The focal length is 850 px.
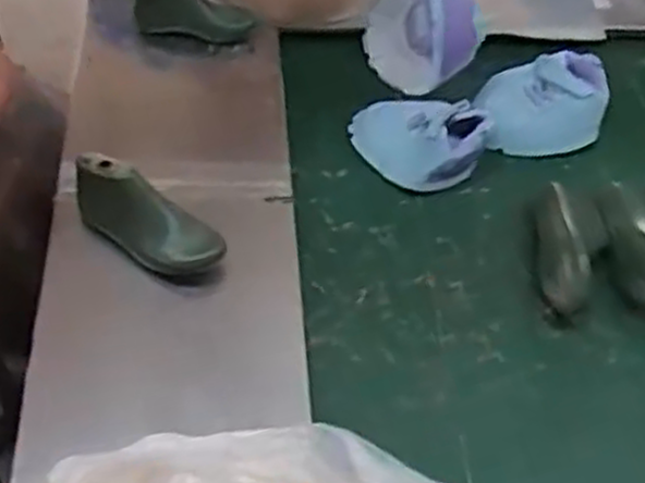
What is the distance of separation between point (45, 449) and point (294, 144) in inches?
17.82

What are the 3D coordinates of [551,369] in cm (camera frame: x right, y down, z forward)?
(21.7, 12.2, 81.9)

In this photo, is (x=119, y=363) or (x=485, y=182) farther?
(x=485, y=182)

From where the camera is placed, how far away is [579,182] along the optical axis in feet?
3.162

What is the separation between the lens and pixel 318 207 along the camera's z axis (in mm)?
928

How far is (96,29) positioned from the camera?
1.051m

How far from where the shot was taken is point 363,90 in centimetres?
108.4

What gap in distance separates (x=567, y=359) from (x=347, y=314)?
0.705 ft

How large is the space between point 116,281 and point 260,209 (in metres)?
0.170

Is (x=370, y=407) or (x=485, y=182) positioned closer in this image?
(x=370, y=407)

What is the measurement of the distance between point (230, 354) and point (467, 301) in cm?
24.5

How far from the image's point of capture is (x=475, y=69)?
1.046 m

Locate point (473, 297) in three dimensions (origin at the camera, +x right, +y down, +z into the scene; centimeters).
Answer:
(15.0, 5.6, 85.9)

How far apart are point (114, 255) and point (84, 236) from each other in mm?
38

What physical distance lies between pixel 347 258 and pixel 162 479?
0.346 meters

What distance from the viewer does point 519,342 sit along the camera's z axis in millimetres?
831

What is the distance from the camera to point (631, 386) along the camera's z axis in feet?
2.682

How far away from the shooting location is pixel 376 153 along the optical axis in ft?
3.212

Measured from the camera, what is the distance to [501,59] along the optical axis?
105.8cm

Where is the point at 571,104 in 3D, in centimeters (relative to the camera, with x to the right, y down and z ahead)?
(29.1, -16.0, 101.0)
